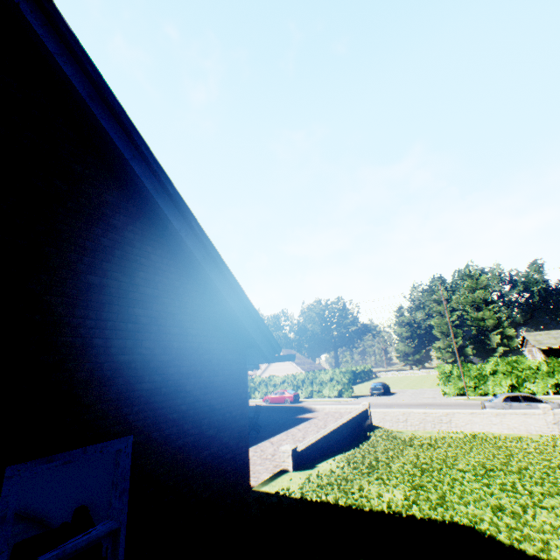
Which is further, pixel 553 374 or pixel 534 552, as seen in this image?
pixel 553 374

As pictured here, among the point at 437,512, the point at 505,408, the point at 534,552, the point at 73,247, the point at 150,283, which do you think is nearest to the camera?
the point at 73,247

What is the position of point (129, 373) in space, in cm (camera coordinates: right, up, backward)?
(-169, -105, -316)

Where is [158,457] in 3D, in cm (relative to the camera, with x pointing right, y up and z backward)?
(-140, -205, -324)

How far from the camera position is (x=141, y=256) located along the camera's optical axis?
11.8ft

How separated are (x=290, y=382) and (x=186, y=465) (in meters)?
38.9

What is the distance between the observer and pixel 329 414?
56.7 ft

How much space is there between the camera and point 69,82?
2768 mm

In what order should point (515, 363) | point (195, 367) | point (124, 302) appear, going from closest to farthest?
1. point (124, 302)
2. point (195, 367)
3. point (515, 363)

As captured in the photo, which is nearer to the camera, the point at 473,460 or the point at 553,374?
the point at 473,460

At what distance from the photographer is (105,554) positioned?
363 cm

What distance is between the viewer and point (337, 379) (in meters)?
37.0

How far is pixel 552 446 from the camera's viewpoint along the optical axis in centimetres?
1230

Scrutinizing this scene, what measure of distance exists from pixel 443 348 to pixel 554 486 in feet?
275

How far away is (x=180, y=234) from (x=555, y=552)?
7480mm

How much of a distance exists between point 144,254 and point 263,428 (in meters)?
13.7

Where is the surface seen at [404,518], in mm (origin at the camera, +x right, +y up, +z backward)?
(2522, -4823, -5664)

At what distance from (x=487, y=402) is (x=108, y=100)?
972 inches

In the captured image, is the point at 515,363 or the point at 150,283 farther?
the point at 515,363

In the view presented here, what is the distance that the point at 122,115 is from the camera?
3082 millimetres

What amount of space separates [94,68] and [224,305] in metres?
3.22

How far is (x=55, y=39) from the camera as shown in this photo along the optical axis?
2699mm

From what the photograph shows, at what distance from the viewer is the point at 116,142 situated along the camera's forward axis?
3045mm
